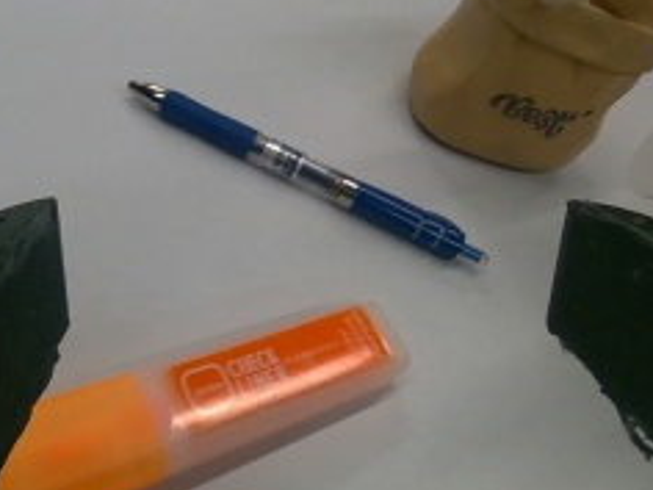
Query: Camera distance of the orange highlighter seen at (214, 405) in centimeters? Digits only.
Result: 14.8
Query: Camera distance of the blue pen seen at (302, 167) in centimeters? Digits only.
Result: 22.5
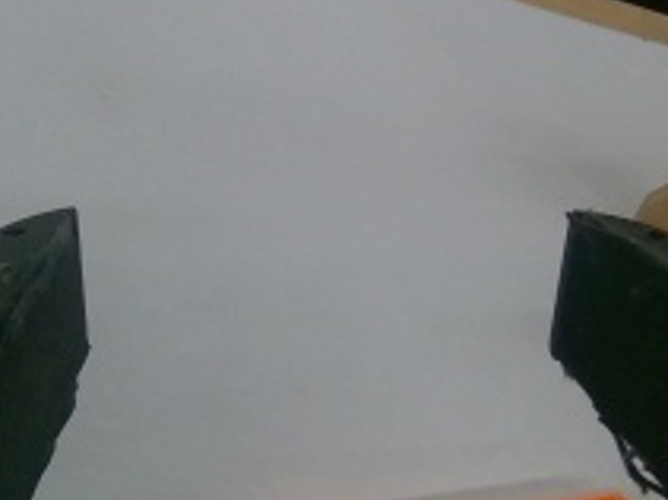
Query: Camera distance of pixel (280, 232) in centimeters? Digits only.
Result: 21.6
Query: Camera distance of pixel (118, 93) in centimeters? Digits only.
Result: 22.1
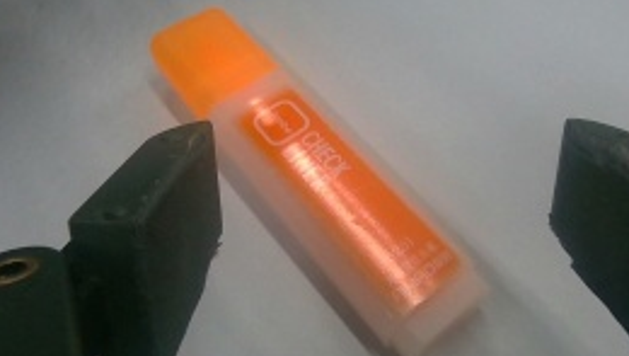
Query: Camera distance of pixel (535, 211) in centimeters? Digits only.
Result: 13.1
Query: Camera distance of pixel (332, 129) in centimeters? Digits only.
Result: 13.2
